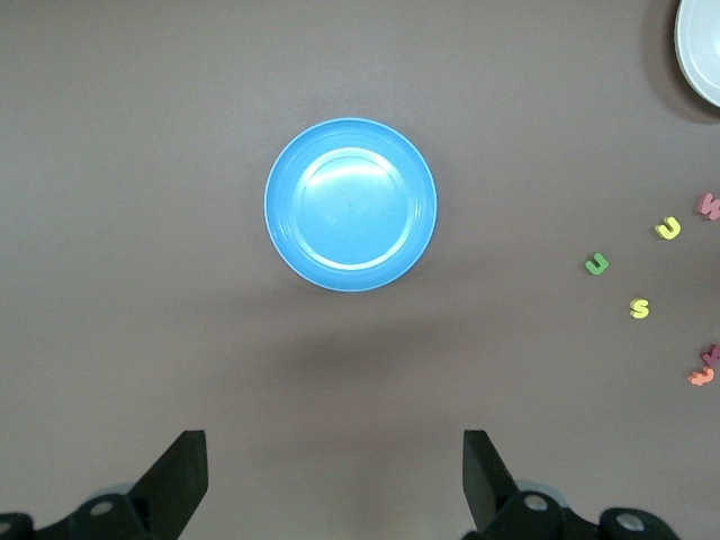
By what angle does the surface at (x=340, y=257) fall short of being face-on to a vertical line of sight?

about 4°

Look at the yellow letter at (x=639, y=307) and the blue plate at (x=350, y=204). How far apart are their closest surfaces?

about 27.9 centimeters

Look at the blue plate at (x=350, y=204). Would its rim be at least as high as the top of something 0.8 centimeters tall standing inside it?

yes

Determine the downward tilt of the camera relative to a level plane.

about 80°

